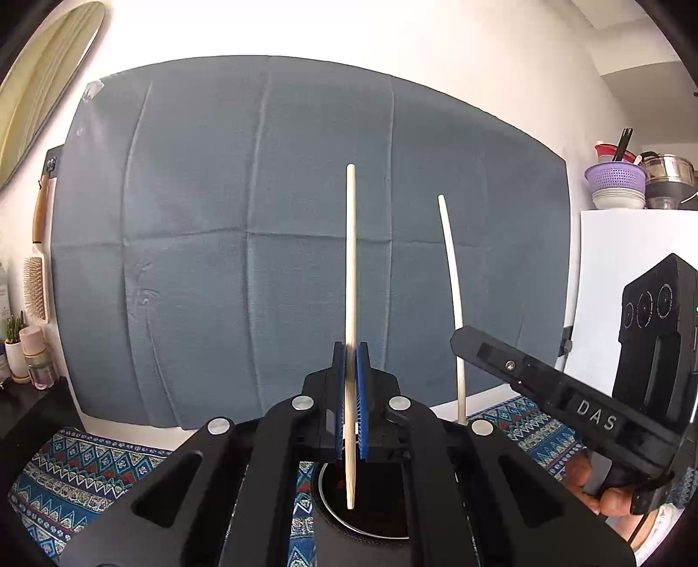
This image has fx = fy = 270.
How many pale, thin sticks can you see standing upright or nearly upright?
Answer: There are two pale, thin sticks.
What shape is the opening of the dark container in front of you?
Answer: The opening of the dark container is round.
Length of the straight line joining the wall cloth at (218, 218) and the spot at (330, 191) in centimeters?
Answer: 15.7 centimetres
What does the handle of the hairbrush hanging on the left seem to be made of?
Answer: The hairbrush handle seems to be made of wood.
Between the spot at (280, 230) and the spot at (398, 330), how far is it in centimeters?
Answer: 23.2 centimetres
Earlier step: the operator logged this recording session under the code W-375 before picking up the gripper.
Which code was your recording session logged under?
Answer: W-375
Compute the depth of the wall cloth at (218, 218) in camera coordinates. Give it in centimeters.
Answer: 31.9 centimetres
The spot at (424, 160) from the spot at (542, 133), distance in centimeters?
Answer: 45.4 centimetres
